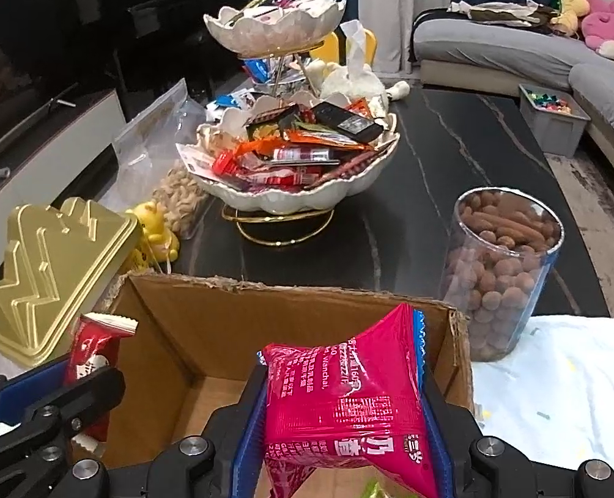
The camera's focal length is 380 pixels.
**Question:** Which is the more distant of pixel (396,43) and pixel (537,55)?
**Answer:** pixel (396,43)

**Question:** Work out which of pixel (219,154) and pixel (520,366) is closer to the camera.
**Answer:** pixel (520,366)

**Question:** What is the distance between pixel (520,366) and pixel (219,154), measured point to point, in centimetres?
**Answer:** 42.2 centimetres

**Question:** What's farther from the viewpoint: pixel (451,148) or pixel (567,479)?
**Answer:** pixel (451,148)

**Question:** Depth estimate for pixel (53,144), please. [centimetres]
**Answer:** 113.7 centimetres

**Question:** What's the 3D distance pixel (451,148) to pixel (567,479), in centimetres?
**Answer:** 66.3 centimetres

